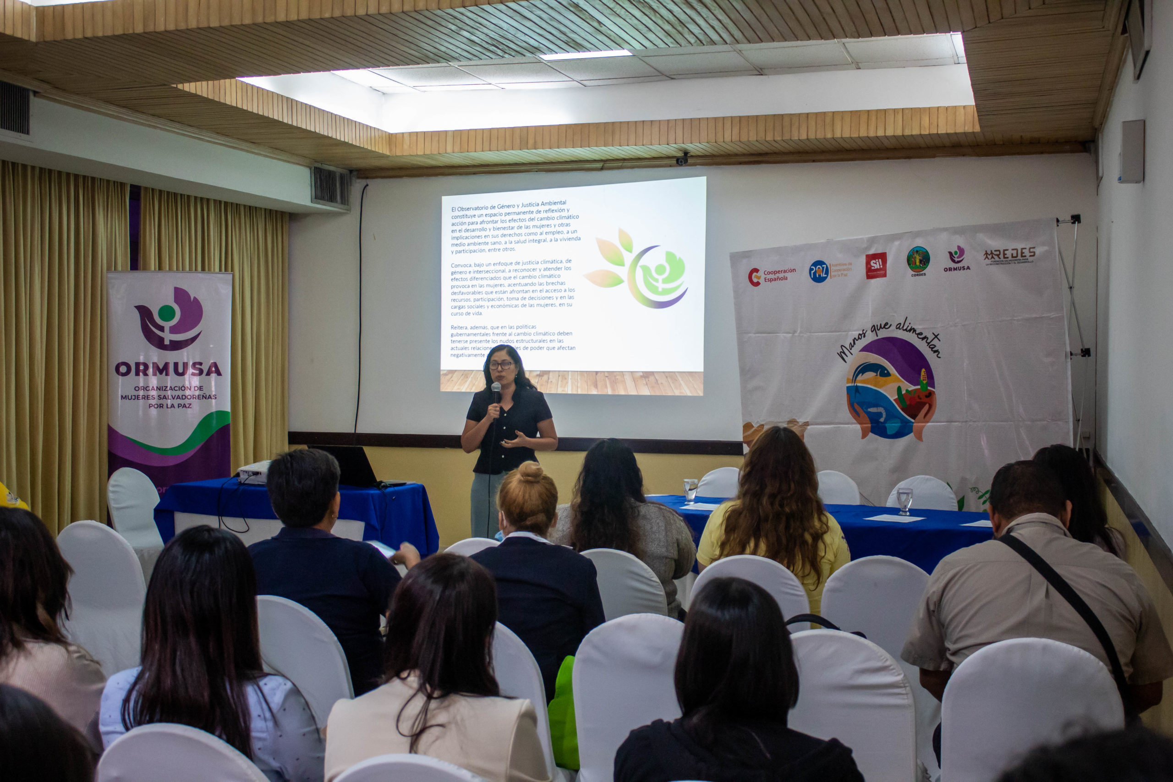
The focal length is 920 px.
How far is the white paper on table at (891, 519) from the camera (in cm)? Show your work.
Edge pixels: (864, 517), (922, 520)
Physical size ≈ 25.7 cm
Apparent size = sqrt((922 - 864)^2 + (520 - 517)^2) = 58 px
Distance from the camera = focal length * physical size / apparent size = 920 * 25.7 / 58 = 407.7 cm
